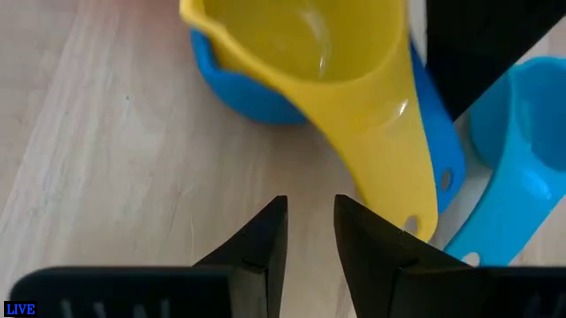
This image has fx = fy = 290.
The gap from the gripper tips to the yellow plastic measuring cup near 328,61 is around 6.2 cm.
